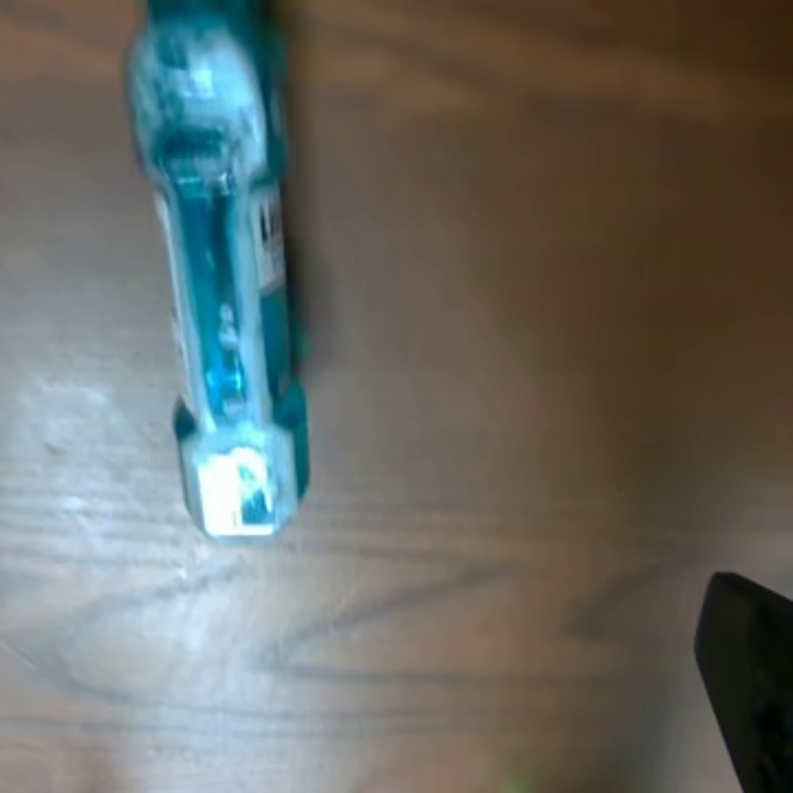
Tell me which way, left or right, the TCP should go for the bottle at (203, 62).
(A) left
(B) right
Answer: (A) left
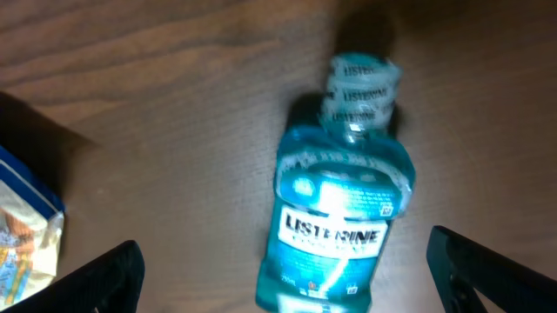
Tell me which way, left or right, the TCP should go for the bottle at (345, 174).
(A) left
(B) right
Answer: (B) right
